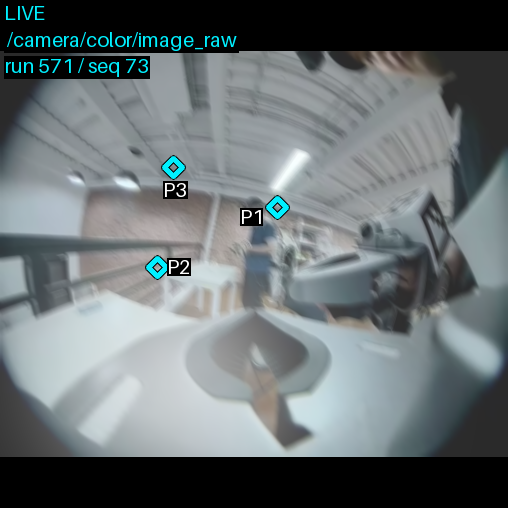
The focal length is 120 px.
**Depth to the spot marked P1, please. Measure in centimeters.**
322 centimeters.

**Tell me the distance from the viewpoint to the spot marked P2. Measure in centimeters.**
271 centimeters.

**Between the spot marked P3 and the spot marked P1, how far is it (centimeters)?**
320 centimeters.

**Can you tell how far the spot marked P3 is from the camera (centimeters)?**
262 centimeters.

